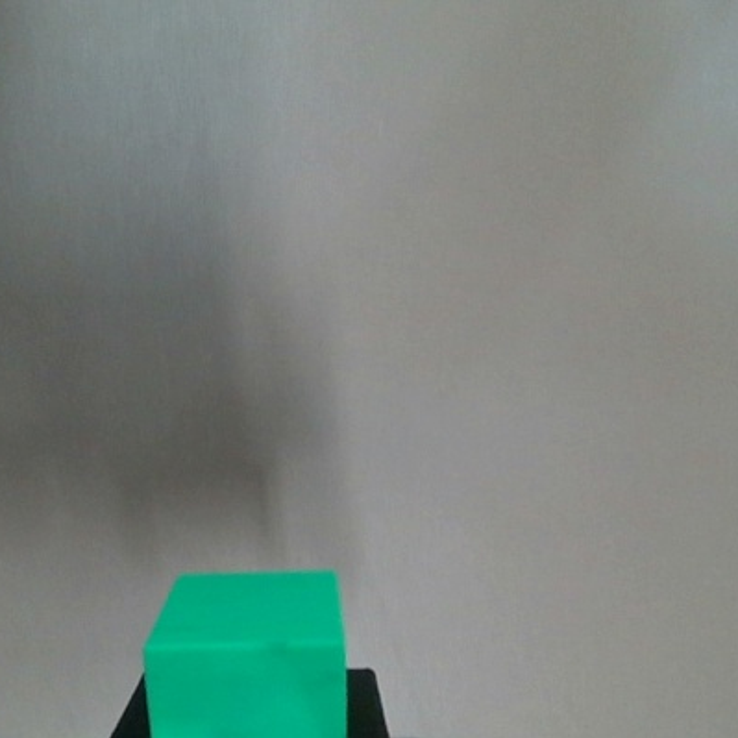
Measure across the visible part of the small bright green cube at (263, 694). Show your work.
Real size ≈ 3.4 cm
Endpoints: (149, 698), (347, 692)
Size in pixels = √((347 - 149)² + (698 - 692)²) = 198 px
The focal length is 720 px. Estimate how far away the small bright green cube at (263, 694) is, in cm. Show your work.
Distance = focal length × real size / size in pixels = 720 × 3.4 / 198 = 12.4 cm
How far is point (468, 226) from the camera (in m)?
0.253
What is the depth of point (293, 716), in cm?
12.2
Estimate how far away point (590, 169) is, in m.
0.259
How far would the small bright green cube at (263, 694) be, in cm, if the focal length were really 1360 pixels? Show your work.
Distance = focal length × real size / size in pixels = 1360 × 3.4 / 198 = 23.4 cm
